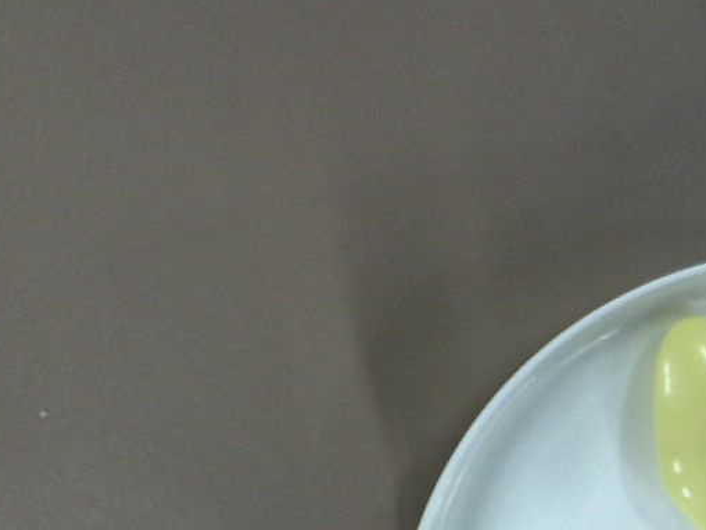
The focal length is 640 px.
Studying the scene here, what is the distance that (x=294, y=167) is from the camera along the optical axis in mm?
163

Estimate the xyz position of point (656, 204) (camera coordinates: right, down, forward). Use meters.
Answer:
(0.080, -0.016, 0.169)

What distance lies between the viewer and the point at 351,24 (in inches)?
6.35

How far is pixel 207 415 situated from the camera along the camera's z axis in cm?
16.7

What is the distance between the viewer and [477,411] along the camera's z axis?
171mm

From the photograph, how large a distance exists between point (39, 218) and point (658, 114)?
0.160 m

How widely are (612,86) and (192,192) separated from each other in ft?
0.366

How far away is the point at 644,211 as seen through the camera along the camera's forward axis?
0.169 meters

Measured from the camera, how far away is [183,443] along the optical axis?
16.7cm

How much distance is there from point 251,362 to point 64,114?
0.254ft

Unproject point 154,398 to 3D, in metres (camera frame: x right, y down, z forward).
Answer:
(-0.051, 0.034, 0.166)

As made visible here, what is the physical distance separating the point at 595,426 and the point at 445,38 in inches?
4.14

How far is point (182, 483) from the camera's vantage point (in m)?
0.168

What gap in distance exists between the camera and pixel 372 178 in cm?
16.4

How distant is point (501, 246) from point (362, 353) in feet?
0.150

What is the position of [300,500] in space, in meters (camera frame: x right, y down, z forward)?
(-0.014, 0.062, 0.170)

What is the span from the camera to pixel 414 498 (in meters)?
0.171

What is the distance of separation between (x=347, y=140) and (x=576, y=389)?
3.35 inches
